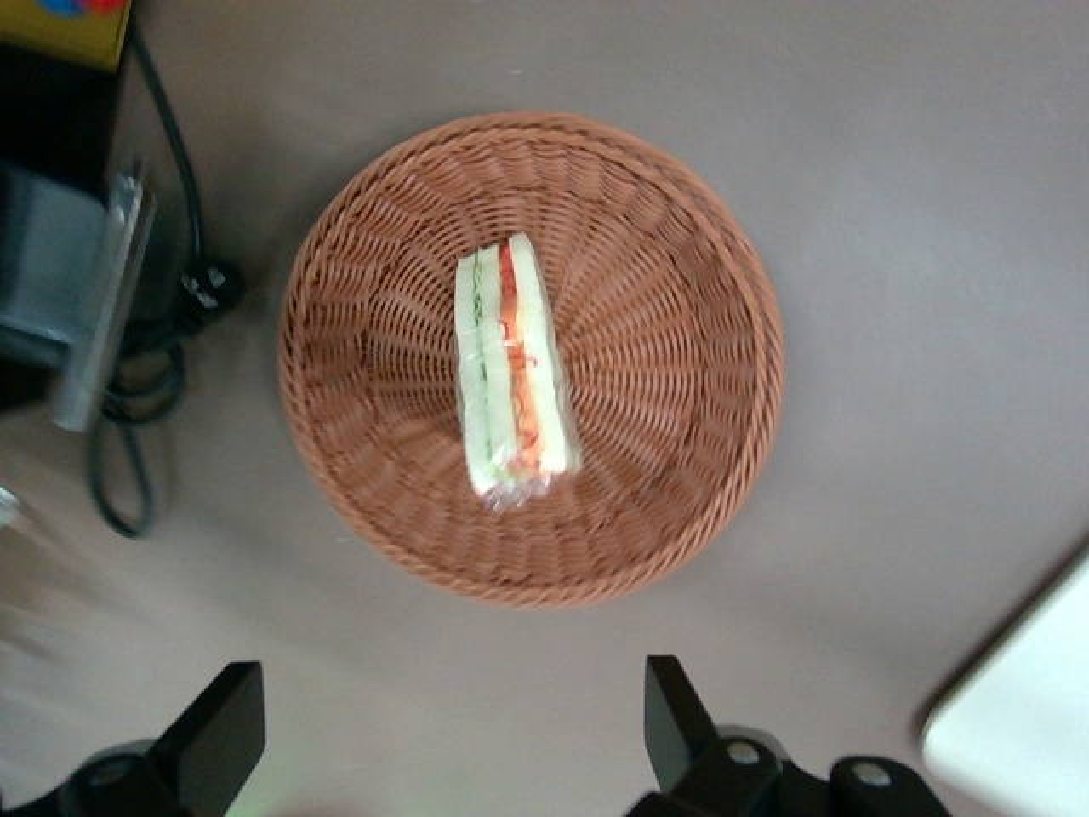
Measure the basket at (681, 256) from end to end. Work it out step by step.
Physical size ≈ 28.8 cm
Edge pixels: (279, 359), (783, 359)
Apparent size = 783 - 279 = 504 px
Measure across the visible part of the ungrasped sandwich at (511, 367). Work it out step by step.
Physical size ≈ 5.3 cm
Edge pixels: (458, 378), (558, 358)
Apparent size = sqrt((558 - 458)^2 + (378 - 358)^2) = 102 px
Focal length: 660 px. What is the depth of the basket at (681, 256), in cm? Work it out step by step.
Depth = focal length * physical size / apparent size = 660 * 28.8 / 504 = 37.7 cm
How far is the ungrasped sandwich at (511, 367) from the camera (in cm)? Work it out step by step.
Depth = focal length * physical size / apparent size = 660 * 5.3 / 102 = 34.3 cm
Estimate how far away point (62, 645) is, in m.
0.535
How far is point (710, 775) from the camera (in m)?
0.101
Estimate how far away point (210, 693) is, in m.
0.126
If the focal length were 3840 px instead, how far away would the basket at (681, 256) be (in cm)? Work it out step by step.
Depth = focal length * physical size / apparent size = 3840 * 28.8 / 504 = 219.4 cm
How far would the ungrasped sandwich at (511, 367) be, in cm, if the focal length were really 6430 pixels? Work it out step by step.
Depth = focal length * physical size / apparent size = 6430 * 5.3 / 102 = 334.1 cm
